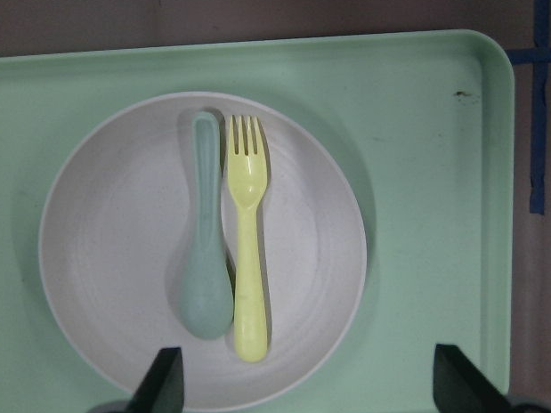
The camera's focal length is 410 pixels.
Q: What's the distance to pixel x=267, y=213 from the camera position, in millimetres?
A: 274 millimetres
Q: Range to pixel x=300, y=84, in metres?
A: 0.265 metres
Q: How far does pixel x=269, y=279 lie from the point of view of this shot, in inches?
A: 11.1 inches
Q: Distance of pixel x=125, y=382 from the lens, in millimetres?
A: 272 millimetres
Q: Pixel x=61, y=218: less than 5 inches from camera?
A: no
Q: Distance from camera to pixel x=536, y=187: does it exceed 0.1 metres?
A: yes
